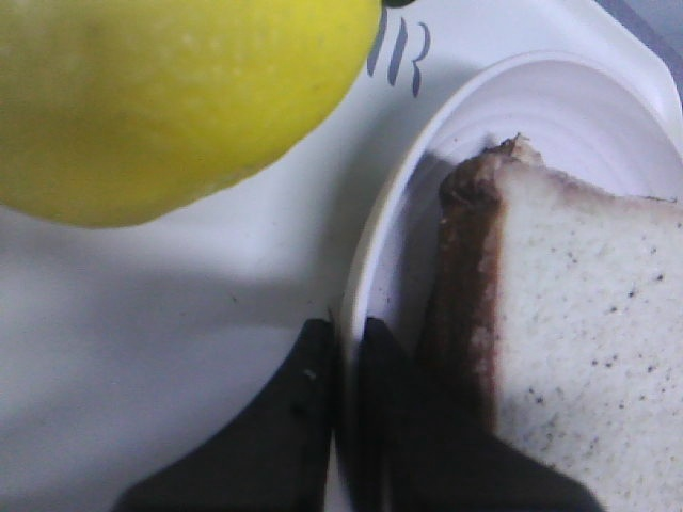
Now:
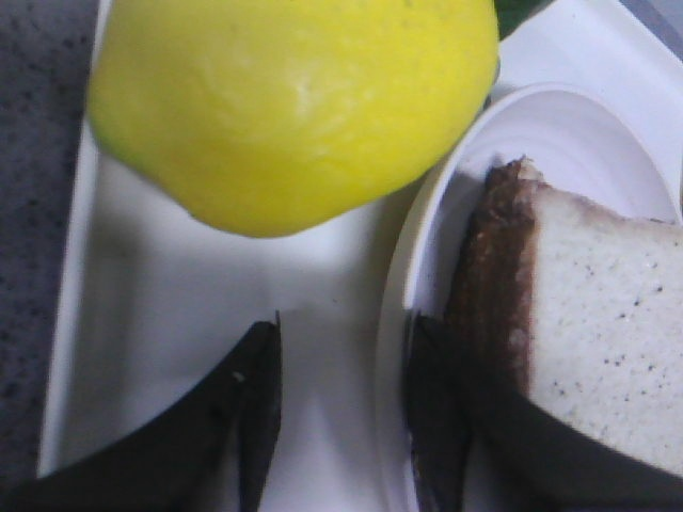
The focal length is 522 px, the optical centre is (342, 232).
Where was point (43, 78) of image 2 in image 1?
out of view
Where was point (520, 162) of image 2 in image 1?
moved
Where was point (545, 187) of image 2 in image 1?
[514, 161]
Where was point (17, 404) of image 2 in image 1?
out of view
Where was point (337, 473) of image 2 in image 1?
hidden
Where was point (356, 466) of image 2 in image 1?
hidden
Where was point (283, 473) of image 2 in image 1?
hidden
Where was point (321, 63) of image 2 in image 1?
out of view
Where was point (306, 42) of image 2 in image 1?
out of view
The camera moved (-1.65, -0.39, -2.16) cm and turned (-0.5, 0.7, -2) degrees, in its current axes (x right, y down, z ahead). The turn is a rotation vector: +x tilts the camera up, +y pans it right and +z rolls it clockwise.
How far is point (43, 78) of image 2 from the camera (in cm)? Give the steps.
Same point in image 1: out of view, so can't triangulate
Depth by eye ≈ 11.1 cm
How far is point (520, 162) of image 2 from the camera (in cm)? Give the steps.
Same point in image 1: it moved, so can't triangulate
Depth by eye ≈ 14.9 cm
